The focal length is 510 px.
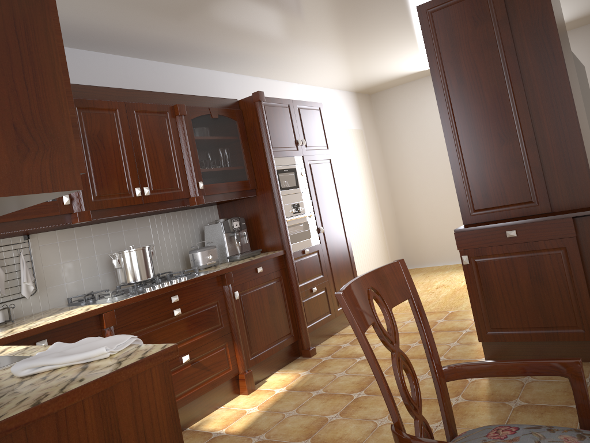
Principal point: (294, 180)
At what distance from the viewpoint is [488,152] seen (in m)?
3.02

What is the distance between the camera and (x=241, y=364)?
3.27 meters

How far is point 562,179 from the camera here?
283cm

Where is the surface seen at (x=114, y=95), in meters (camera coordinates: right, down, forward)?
(-1.08, -0.51, 3.07)

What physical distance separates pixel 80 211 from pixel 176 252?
1176mm

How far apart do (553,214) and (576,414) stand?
1.00 metres

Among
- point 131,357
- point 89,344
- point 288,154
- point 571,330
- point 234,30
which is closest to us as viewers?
point 131,357

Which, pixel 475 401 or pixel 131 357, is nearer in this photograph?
pixel 131 357

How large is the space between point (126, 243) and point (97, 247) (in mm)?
225

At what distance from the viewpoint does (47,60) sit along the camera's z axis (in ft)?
4.11

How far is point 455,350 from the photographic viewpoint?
10.8ft

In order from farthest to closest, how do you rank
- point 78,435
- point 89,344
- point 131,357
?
point 89,344 → point 131,357 → point 78,435

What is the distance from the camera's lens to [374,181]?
6.70 m

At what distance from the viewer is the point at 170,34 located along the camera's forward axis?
3503mm

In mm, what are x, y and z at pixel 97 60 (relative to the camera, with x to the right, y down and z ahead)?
(-1378, -834, 3546)

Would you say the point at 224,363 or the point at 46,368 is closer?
the point at 46,368

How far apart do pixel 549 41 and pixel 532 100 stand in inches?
12.9

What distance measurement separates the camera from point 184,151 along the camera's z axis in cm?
340

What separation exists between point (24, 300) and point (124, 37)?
176cm

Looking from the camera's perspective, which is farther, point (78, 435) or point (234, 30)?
point (234, 30)

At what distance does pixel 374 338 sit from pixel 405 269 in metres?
2.93

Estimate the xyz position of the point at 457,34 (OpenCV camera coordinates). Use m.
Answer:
(0.98, -0.88, 3.08)

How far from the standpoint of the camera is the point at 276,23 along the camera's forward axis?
3705mm
